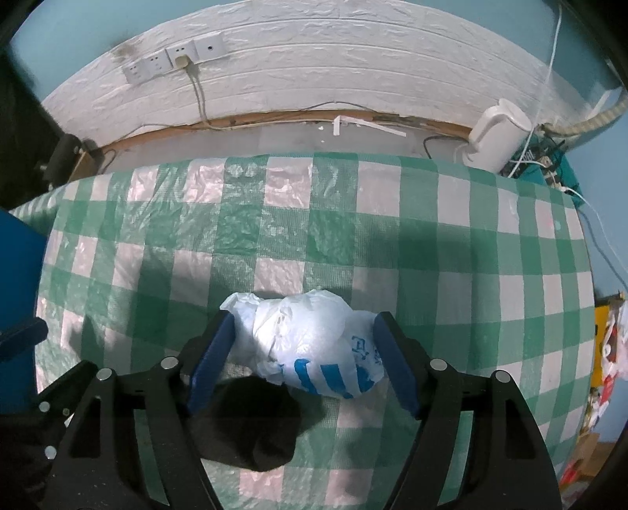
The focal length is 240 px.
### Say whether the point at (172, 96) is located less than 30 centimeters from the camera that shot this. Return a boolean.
False

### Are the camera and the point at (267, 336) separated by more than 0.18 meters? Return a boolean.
False

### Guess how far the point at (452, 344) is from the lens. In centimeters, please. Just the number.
13.4

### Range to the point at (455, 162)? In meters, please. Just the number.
0.615

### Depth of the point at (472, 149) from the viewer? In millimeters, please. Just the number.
531

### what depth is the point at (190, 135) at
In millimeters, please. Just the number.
690

